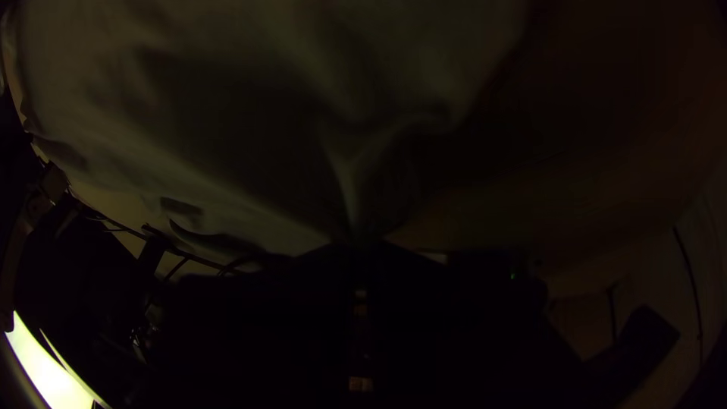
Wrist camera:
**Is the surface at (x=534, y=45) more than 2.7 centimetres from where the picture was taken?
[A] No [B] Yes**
B

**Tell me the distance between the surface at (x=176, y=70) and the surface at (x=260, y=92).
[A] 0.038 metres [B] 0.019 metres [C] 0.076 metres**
A

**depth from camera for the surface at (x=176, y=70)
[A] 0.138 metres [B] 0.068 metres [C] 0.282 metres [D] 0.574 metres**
B

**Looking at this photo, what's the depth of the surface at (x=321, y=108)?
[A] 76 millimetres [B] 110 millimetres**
A

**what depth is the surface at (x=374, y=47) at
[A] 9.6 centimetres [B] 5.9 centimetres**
B

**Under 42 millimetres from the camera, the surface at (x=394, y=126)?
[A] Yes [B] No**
B

